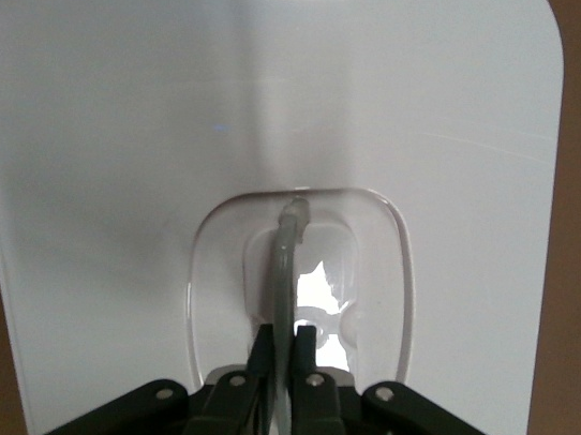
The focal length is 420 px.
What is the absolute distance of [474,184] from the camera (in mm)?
176

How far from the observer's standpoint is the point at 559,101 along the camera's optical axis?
171 mm

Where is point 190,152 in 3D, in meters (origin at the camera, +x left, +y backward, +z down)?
(0.038, -0.158, -0.025)

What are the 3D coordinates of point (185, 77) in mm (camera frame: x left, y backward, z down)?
(38, -151, -51)

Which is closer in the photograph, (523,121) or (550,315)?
(523,121)

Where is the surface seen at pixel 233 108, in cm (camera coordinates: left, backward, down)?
(2.1, -15.6, -4.1)

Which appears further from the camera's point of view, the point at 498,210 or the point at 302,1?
the point at 498,210

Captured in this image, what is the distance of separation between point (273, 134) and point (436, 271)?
95mm

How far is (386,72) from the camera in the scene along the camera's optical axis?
15.9 centimetres

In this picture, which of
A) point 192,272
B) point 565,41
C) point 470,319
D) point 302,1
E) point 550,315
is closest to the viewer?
point 302,1

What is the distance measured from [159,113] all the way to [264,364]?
0.096m

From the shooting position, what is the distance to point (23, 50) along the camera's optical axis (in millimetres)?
143

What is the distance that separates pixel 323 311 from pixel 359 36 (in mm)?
115

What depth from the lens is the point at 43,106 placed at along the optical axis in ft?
0.487

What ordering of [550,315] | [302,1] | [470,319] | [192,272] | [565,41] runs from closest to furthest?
[302,1] < [192,272] < [470,319] < [565,41] < [550,315]

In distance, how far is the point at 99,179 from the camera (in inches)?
6.19

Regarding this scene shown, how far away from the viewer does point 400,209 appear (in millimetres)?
175

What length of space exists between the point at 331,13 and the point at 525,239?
132 millimetres

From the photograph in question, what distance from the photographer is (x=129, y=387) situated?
0.181 m

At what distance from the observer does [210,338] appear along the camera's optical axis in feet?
0.589

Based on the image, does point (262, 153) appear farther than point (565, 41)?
No

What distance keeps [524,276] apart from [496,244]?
2.4cm

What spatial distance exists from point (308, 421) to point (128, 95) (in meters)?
0.123
